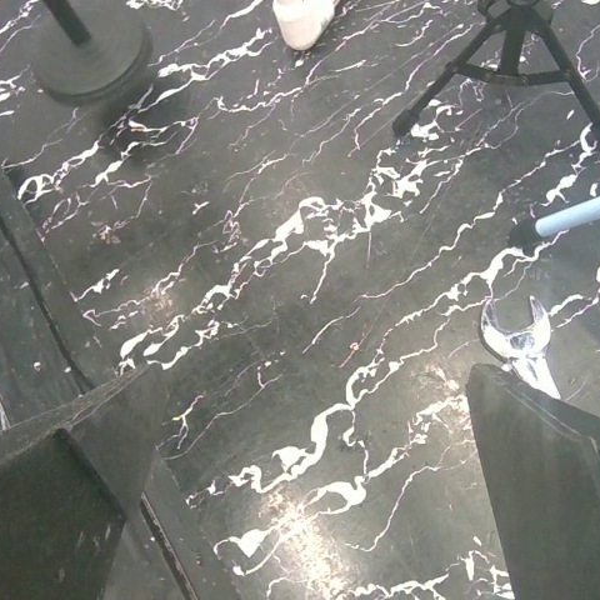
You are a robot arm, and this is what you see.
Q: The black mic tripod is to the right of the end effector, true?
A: Yep
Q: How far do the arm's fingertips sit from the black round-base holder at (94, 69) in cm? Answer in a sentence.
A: It measures 43.6 cm.
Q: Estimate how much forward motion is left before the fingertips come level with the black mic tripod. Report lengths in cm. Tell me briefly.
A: 30.2 cm.
